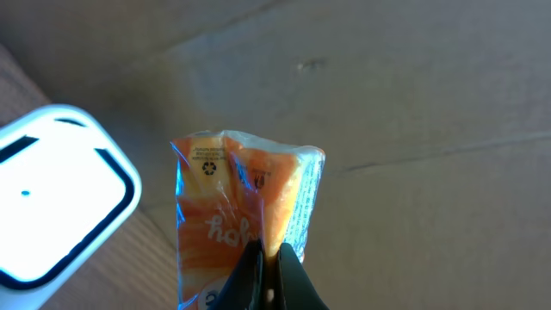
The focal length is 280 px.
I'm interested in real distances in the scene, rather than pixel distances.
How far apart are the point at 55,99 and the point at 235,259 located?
0.237 m

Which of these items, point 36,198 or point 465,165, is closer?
point 36,198

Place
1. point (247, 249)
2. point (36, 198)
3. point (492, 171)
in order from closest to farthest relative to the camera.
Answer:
1. point (247, 249)
2. point (36, 198)
3. point (492, 171)

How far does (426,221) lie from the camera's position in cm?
25.5

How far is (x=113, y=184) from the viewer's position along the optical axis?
18.0 cm

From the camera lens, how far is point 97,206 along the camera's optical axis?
17.3cm

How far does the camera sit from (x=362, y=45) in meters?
0.177

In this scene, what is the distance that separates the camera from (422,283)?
30.7 cm

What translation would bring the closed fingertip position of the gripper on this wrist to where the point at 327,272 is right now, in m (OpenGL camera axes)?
(0.063, -0.103, -0.228)

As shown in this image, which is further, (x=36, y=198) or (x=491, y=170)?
(x=491, y=170)

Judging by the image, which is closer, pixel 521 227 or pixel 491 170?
pixel 491 170

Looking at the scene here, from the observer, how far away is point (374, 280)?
31.6 cm

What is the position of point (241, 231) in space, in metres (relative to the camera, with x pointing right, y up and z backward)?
(-0.012, -0.029, -0.103)

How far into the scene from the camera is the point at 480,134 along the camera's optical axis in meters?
0.202

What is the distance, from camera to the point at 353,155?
0.225m

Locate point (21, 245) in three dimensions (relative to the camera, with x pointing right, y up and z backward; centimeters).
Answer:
(-13.1, -4.8, -14.4)

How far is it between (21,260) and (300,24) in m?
0.205

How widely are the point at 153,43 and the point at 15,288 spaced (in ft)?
0.548

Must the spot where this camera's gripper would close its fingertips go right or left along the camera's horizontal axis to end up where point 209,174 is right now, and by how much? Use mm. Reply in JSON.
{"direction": "left", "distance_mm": 24}

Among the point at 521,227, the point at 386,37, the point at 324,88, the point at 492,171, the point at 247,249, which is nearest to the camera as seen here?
the point at 247,249

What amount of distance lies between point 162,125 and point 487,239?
0.315m

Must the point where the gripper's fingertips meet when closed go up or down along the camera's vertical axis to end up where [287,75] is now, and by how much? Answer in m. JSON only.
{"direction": "up", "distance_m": 0.090}

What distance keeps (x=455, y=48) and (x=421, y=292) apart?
0.271 metres

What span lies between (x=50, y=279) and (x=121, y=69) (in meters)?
0.150

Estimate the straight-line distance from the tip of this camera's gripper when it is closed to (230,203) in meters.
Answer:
0.025

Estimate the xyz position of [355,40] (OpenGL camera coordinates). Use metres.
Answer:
(0.052, 0.072, -0.177)

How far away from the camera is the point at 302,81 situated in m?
0.198
